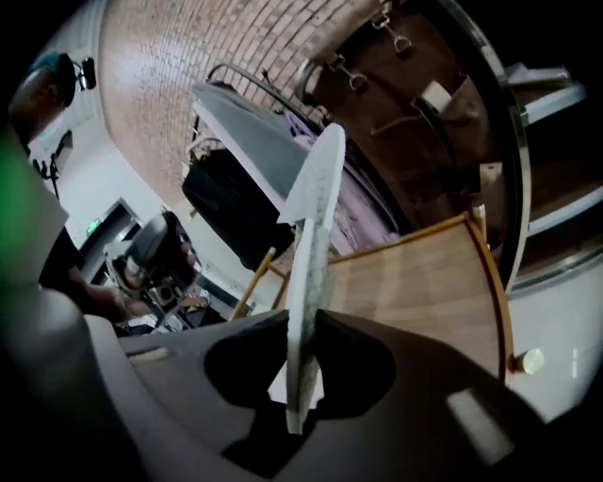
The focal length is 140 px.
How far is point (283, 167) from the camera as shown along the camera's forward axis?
30.1 cm

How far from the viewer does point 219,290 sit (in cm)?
226.4

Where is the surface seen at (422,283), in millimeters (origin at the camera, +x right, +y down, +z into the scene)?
(215, 77, 206)

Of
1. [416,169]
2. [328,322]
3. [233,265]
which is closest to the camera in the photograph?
[328,322]

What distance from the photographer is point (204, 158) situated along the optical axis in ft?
1.791

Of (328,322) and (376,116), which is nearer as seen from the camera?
(328,322)

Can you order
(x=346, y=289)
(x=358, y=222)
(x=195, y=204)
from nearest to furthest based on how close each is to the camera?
1. (x=346, y=289)
2. (x=358, y=222)
3. (x=195, y=204)

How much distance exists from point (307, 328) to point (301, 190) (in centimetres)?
10.8

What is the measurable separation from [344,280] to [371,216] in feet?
0.673

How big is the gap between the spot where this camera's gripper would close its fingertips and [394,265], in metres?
0.268

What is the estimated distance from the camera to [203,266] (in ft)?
5.856

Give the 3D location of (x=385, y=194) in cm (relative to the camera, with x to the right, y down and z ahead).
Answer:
(29.5, -16.6, 45.3)

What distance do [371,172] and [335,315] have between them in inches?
21.55

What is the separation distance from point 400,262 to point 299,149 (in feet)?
1.060

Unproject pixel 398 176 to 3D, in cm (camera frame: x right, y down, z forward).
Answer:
(20.9, -14.2, 26.4)

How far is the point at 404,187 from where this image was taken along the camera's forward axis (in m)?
0.272

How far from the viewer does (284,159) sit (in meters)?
0.289

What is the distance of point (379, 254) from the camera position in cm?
32.6

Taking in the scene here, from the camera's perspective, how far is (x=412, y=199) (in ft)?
0.911

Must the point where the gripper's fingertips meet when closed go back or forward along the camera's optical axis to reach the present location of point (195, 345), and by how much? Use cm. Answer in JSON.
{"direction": "back", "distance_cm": 6.3}

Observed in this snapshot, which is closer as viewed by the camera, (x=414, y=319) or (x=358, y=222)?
(x=414, y=319)

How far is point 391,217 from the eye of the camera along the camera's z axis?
16.98 inches

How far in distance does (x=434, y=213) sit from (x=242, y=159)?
0.492 metres

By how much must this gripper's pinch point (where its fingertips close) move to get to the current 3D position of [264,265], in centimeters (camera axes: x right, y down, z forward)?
(-15.7, 5.3, 48.1)

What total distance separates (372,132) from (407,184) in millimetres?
135

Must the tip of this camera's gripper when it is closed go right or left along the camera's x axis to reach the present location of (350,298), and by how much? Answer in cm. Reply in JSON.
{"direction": "right", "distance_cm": 11.9}

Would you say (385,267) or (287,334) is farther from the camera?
(385,267)
